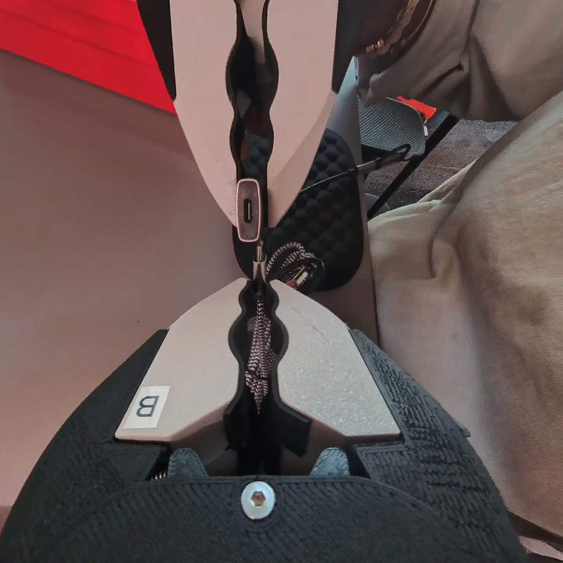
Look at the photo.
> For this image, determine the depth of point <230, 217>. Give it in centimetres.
12.7 cm
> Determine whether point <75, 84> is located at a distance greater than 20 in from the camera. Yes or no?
no
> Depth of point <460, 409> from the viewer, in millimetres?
235 mm
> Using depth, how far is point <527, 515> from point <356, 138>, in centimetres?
36.6 cm
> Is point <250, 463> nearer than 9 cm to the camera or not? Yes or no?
no
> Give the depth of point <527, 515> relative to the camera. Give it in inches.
7.6 in
